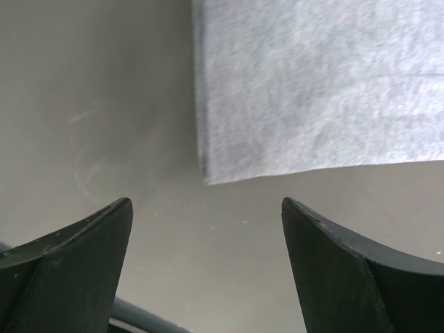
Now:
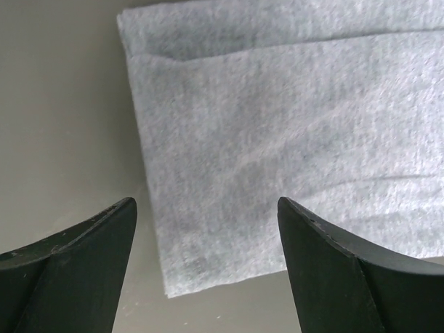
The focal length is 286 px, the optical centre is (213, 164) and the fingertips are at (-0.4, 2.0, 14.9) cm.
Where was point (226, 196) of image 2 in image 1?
[272, 79]
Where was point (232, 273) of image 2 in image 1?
[272, 163]
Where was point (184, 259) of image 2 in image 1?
[230, 141]
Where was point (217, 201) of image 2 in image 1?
[263, 84]
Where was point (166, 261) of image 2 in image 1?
[213, 140]
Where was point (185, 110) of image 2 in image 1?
out of view
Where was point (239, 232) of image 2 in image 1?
[281, 119]
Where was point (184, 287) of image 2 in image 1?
[226, 171]
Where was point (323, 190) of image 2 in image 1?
[362, 82]
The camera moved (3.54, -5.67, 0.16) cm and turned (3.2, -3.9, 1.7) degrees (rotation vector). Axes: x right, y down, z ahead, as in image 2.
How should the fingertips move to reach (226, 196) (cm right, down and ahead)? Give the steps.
Same point in image 1: (272, 79)
Lens distortion: small
Without the rotation = (272, 79) rotated by (-3.2, 3.9, -1.7) degrees = (289, 93)
Parallax in y = 93 - 196 = -103 px
Pixels from centre = 93 - 164 = -71 px
Depth = (focal length · move down - pixels from centre · move ahead) / parallax = (286 · (-5.67) - (-71) · 0.16) / (-103) = (-1621.62 - (-11.36)) / (-103) = -1610.26 / (-103) = 15.6 cm
Right of the camera = (x - centre x) · depth / focal length = (226 - 213) · 15.6 / 286 = 0.7 cm
Down from the camera = (y - centre y) · depth / focal length = (196 - 164) · 15.6 / 286 = 1.7 cm
Offset = (right, down, depth) - fingertips = (0.7, 1.7, 15.6) - (-0.4, 2.0, 14.9) = (1.1, -0.3, 0.7) cm
Between the fingers? maybe
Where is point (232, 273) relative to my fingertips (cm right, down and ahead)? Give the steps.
Same point in image 1: (272, 163)
Lens distortion: small
Without the rotation = (272, 163) rotated by (-3.2, 3.9, -1.7) degrees = (293, 177)
Parallax in y = 177 - 273 = -96 px
Pixels from centre = 177 - 164 = 13 px
Depth = (focal length · move down - pixels from centre · move ahead) / parallax = (286 · (-5.67) - 13 · 0.16) / (-96) = (-1621.62 - 2.08) / (-96) = -1623.7 / (-96) = 16.9 cm
Right of the camera = (x - centre x) · depth / focal length = (232 - 213) · 16.9 / 286 = 1.1 cm
Down from the camera = (y - centre y) · depth / focal length = (273 - 164) · 16.9 / 286 = 6.4 cm
Offset = (right, down, depth) - fingertips = (1.1, 6.4, 16.9) - (-0.4, 2.0, 14.9) = (1.5, 4.4, 2.0) cm
Between the fingers? no
